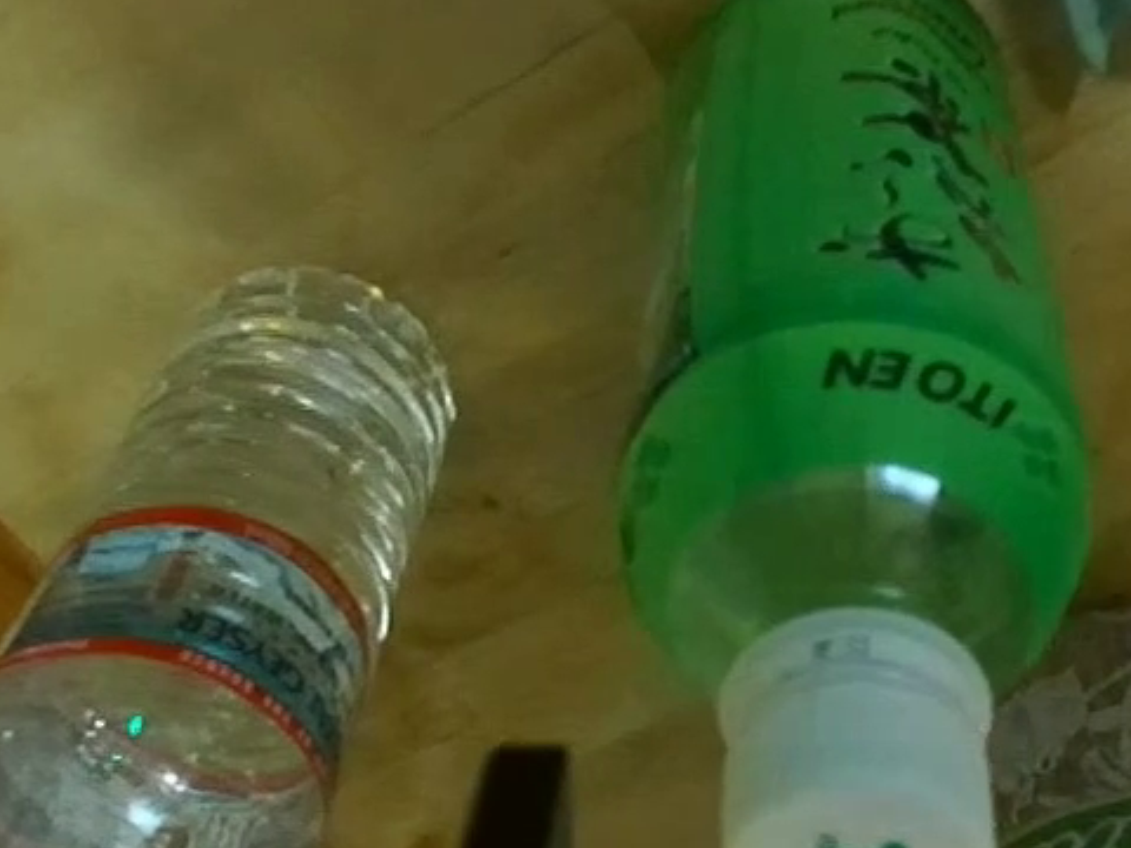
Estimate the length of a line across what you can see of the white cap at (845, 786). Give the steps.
Actual size ≈ 2.8 cm
Edge pixels: (724, 791), (988, 782)
Size in the image = √((988 - 724)² + (791 - 782)²) = 264 px
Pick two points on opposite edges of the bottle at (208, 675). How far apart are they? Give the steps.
Actual size ≈ 5.5 cm
Edge pixels: (34, 601), (342, 732)
Size in the image = √((342 - 34)² + (732 - 601)²) = 335 px
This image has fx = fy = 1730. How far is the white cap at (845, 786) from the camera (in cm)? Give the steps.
Distance = focal length · actual size / size in the image = 1730 · 2.8 / 264 = 18.3 cm
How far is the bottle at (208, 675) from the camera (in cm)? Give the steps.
Distance = focal length · actual size / size in the image = 1730 · 5.5 / 335 = 28.4 cm
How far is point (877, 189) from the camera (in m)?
0.245
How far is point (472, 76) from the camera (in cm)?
35.0
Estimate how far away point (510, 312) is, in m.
0.384
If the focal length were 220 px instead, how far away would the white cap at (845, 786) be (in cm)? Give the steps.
Distance = focal length · actual size / size in the image = 220 · 2.8 / 264 = 2.3 cm
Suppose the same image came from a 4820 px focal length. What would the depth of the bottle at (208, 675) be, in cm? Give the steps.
Distance = focal length · actual size / size in the image = 4820 · 5.5 / 335 = 79.1 cm
